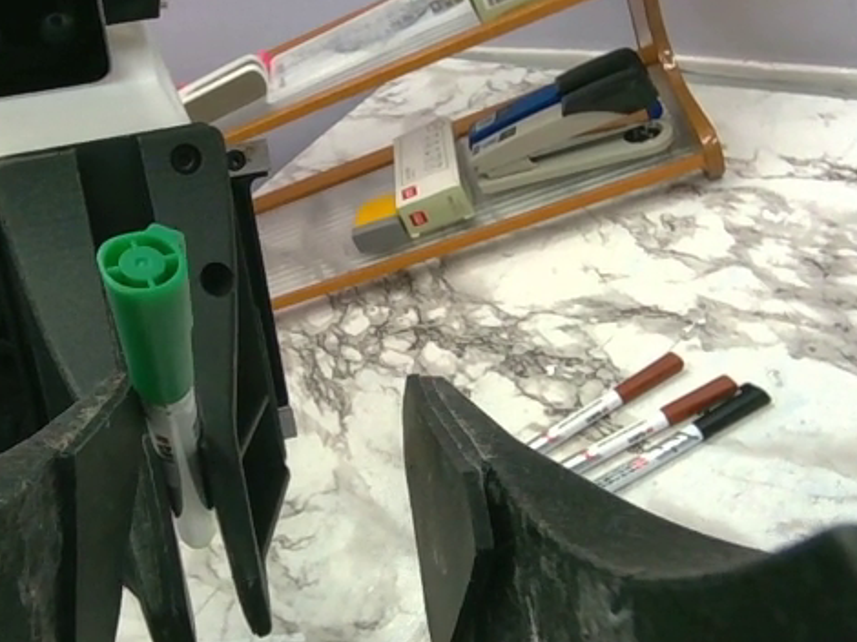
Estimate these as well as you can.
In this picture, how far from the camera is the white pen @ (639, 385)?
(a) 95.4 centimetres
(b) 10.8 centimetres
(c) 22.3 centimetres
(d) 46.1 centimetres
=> d
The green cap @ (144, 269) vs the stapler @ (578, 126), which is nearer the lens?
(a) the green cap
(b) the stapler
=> a
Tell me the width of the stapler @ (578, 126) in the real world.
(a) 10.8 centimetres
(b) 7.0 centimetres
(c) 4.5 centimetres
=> b
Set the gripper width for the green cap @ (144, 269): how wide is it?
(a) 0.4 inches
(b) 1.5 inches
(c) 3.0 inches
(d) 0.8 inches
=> a
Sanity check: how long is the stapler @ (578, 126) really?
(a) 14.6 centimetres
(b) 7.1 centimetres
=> a
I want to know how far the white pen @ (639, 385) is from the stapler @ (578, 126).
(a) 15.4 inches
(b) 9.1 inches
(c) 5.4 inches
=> b
